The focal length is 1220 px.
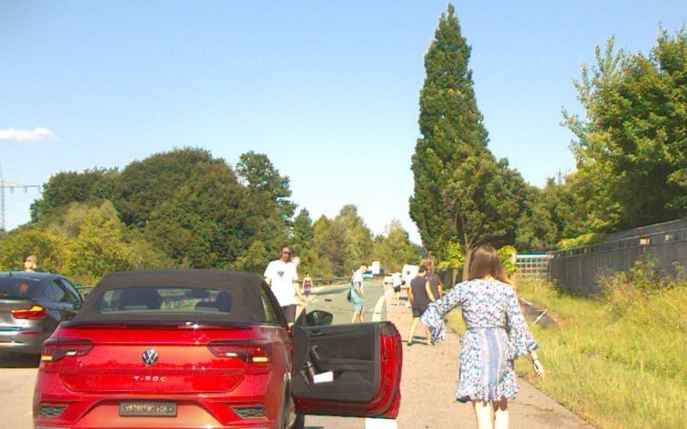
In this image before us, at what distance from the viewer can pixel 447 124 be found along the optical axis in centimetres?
6548

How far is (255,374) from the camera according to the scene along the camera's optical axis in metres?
8.44

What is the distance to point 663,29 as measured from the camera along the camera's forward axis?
32087mm

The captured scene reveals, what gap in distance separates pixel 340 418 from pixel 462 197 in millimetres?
42496

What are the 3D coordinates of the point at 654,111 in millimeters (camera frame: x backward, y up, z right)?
(-32024, 2590, 8215)

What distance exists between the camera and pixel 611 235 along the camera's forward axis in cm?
3625

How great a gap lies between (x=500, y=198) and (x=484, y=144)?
1255 cm

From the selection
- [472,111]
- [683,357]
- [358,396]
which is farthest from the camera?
[472,111]

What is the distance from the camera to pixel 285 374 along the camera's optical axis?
1048 centimetres

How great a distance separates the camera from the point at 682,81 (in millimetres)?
31992

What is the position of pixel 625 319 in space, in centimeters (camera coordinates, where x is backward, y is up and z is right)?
(-2678, -221, 626)

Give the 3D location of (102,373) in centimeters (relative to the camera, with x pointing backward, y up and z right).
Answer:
(-834, -103, -162)

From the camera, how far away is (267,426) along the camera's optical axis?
8290 millimetres

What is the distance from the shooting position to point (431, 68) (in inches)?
2638

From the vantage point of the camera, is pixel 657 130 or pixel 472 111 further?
pixel 472 111

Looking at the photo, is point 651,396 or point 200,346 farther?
point 651,396

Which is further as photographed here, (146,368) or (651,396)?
(651,396)

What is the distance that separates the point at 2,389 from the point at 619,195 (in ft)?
79.0

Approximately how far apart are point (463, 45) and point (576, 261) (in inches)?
1083

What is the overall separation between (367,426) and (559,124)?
34.5 m

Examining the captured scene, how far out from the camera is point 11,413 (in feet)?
44.3

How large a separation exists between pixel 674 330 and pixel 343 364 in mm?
13661

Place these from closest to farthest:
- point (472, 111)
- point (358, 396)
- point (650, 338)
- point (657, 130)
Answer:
point (358, 396)
point (650, 338)
point (657, 130)
point (472, 111)
